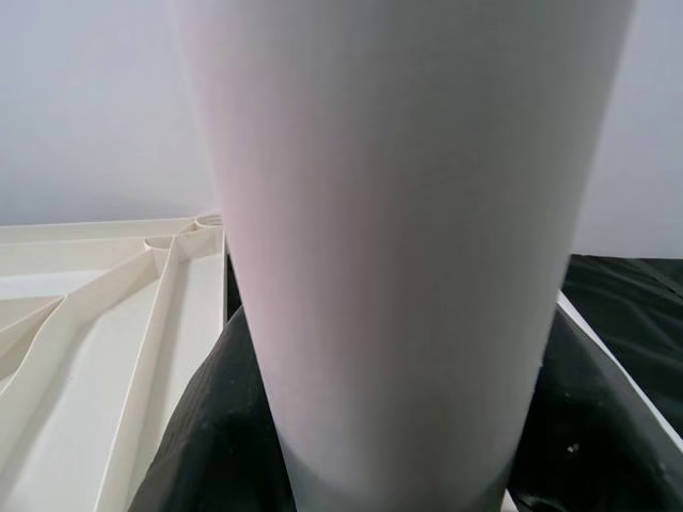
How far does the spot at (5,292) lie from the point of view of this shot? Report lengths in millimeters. 378 mm
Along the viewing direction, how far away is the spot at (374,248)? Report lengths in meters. 0.049 m
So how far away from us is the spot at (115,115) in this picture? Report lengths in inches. 16.9 in
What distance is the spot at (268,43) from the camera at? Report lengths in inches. 1.6 in
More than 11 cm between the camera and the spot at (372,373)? No
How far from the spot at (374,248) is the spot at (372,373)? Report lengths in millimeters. 19 mm
